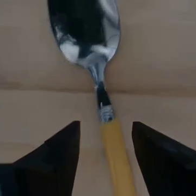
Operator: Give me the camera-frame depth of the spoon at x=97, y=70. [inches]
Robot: about 4.6 inches
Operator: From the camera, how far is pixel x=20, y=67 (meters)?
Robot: about 0.130 meters
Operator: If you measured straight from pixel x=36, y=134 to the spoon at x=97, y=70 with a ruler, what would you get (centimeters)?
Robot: about 7.9 centimeters
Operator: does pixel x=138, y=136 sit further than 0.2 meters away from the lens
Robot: no
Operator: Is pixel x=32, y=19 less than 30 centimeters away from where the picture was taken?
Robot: yes
